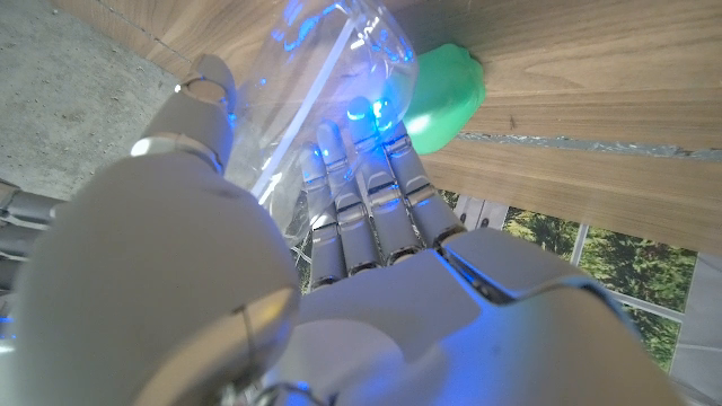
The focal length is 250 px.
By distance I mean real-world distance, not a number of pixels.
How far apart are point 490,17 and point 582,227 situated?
412mm

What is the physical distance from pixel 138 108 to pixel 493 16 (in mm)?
795

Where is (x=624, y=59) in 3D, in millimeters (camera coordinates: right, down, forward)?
(154, -79, 145)

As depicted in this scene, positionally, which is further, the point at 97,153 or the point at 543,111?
the point at 97,153

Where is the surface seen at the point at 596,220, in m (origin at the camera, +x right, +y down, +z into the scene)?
(0.357, 0.016, 0.374)

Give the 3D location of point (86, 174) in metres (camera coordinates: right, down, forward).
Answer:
(-0.635, -0.075, 0.597)

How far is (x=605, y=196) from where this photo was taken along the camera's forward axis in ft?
0.984

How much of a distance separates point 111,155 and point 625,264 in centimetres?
104.0

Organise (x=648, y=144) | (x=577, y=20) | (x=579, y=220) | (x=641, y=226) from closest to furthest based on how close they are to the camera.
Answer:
1. (x=577, y=20)
2. (x=648, y=144)
3. (x=641, y=226)
4. (x=579, y=220)

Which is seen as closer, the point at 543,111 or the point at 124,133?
the point at 543,111

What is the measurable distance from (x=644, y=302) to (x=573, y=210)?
14.2 centimetres

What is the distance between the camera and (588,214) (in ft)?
1.220

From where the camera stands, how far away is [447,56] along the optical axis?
17.5 centimetres

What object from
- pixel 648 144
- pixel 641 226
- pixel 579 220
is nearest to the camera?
pixel 648 144

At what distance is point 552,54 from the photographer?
0.527 feet

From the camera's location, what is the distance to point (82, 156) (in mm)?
585

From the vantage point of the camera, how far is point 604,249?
0.391 metres

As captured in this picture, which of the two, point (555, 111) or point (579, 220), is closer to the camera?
point (555, 111)

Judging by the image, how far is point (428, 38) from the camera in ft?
0.625

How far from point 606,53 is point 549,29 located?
0.035m

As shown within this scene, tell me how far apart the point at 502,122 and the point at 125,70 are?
2.648 feet

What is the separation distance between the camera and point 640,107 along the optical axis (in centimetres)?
17.0

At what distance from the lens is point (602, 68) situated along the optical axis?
0.507ft
